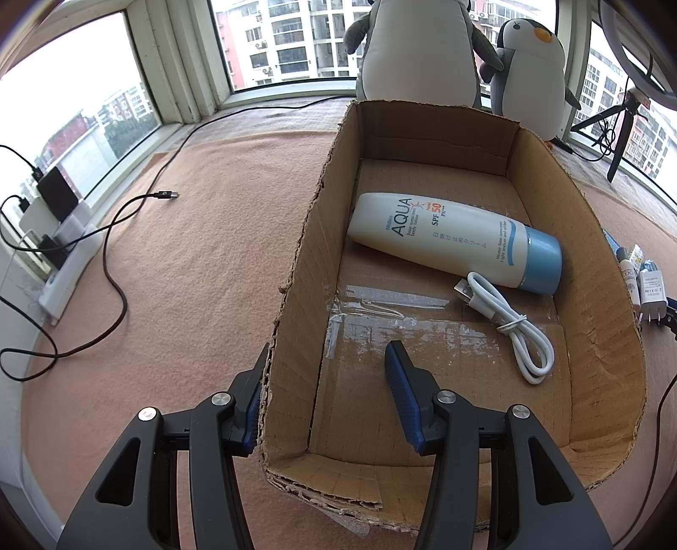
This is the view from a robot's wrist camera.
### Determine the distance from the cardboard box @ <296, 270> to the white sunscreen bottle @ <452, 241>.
94 mm.

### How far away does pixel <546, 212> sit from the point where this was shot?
146 mm.

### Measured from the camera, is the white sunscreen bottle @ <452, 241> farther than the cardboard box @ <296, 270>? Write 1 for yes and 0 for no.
1

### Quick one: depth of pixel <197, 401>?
124 mm.

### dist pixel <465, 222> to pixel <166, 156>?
423 mm.

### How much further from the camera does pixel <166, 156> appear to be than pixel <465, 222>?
182 mm.

